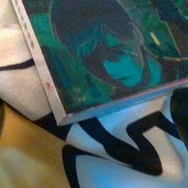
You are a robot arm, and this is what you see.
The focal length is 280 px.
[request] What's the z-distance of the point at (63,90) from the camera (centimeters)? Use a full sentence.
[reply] The distance between the lens and the point at (63,90) is 8.2 centimeters.
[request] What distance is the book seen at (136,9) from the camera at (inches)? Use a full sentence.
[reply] In camera coordinates, the book seen at (136,9) has a depth of 4.2 inches.
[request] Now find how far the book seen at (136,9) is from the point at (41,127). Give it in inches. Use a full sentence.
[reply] Measured in 3D, the distance from the point at (41,127) to the book seen at (136,9) is 2.3 inches.
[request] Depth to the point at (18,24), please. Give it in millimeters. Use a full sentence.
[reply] Relative to the camera, the point at (18,24) sits at a depth of 99 millimeters.
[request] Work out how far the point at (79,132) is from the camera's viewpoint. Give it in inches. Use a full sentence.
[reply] In camera coordinates, the point at (79,132) has a depth of 3.6 inches.
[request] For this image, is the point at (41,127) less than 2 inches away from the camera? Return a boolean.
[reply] false
